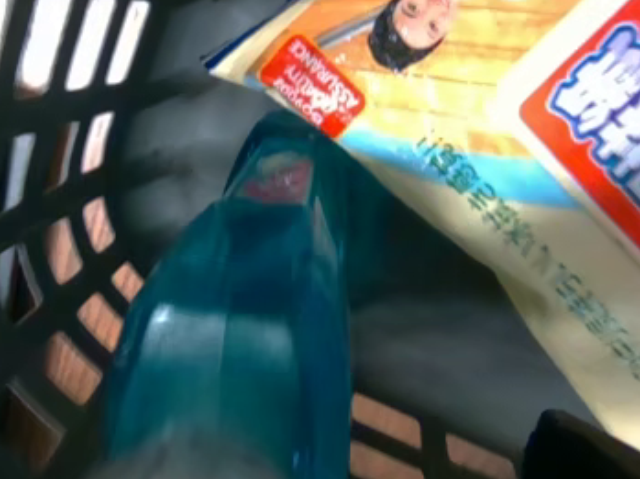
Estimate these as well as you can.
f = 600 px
| the teal bottle at <252, 300> sideways correction | 0.3 cm to the right |
| the snack bag at <639, 142> in-plane TCP correction | 10.2 cm to the right, 2.7 cm up |
| Cam-frame end effector up/down to face the teal bottle at <252, 300> | up |
| the snack bag at <639, 142> approach depth from the fingertips | 7.4 cm |
